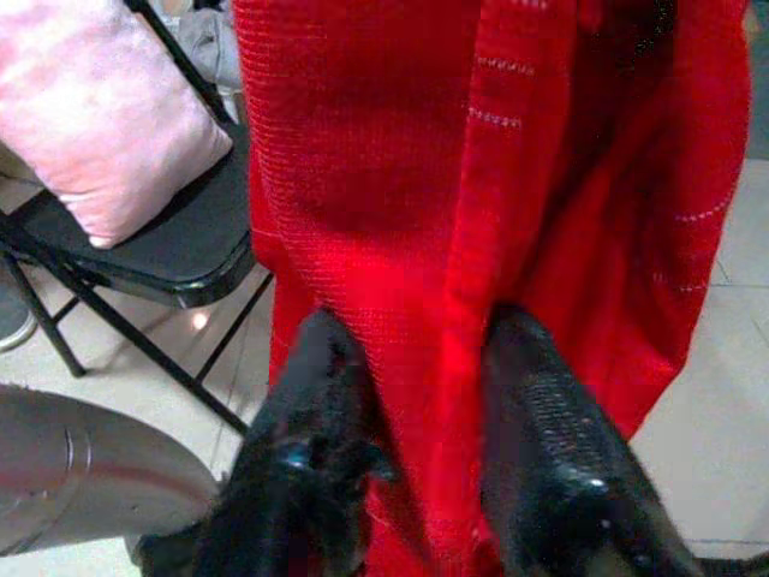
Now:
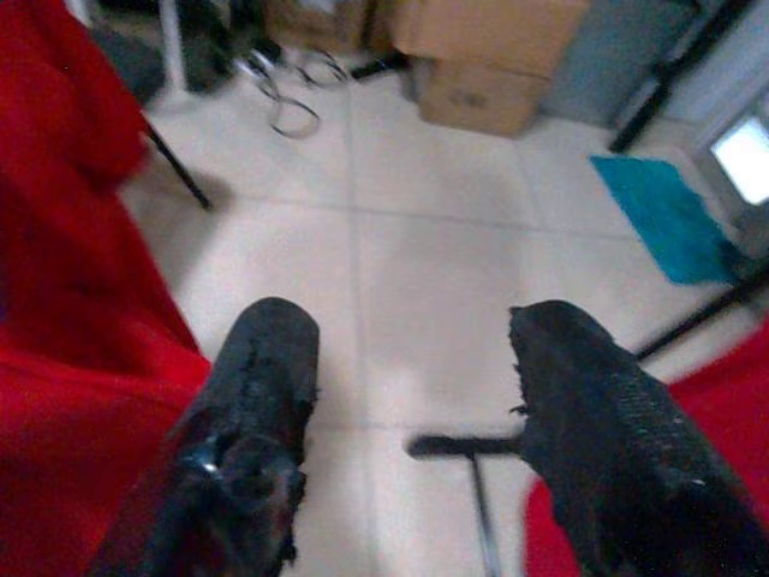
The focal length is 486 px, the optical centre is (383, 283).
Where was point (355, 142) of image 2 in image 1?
hidden
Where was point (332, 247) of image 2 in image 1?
hidden
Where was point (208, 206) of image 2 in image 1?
hidden
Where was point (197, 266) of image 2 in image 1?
hidden
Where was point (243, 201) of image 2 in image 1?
hidden
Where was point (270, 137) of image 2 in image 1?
hidden
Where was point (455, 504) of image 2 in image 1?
out of view
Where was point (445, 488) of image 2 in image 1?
out of view
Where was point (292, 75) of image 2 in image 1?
hidden
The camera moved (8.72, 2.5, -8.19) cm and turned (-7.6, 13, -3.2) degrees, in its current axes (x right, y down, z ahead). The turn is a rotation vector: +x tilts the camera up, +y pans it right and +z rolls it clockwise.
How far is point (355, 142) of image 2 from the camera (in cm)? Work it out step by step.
Match in image 1: hidden, so can't triangulate
Depth ≈ 125.4 cm
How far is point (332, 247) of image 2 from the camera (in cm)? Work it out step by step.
Match in image 1: hidden, so can't triangulate
Depth ≈ 105.5 cm
